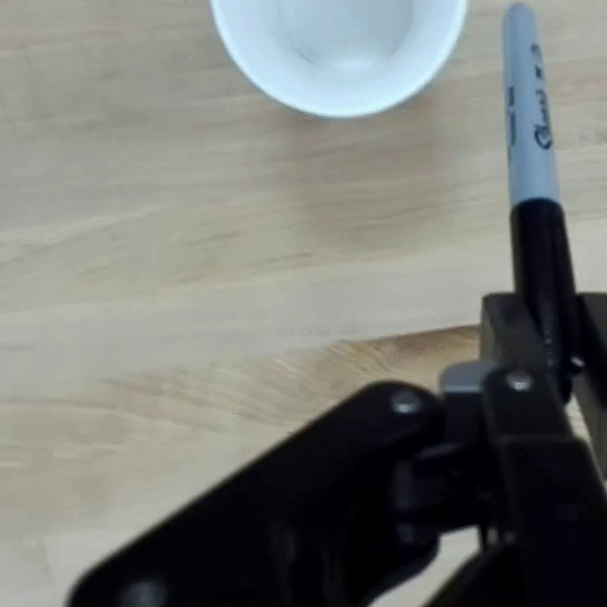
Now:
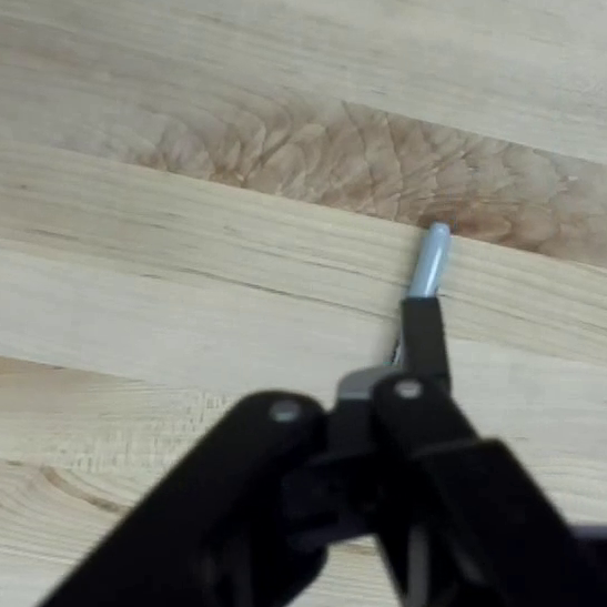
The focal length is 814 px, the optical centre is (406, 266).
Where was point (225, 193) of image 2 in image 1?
out of view
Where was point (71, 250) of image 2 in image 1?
[577, 221]
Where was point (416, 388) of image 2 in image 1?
on the gripper
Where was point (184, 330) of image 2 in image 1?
out of view
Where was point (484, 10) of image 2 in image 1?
out of view
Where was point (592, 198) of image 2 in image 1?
out of view
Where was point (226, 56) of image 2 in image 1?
out of view
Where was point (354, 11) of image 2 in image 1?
out of view
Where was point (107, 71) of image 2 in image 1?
[568, 82]
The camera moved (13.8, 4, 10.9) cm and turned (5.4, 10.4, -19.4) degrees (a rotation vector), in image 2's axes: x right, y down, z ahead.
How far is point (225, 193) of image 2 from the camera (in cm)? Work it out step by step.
In image 1: out of view, so can't triangulate
Depth by eye ≈ 32.0 cm
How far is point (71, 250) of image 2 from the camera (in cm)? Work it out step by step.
In image 1: (577, 221)
Lens distortion: small
Without the rotation = (577, 221) rotated by (-5.4, -10.4, 19.4) degrees = (422, 330)
Disparity in x = 422 − 71 = 351 px
Pixels from centre = 422 − 406 = 16 px
Depth = (focal length × move right − pixels from centre × move ahead) ÷ disparity = (814 × 13.8 − 16 × 10.9) ÷ 351 = (11233.2 − 174.4) ÷ 351 = 11058.8 ÷ 351 = 31.5 cm
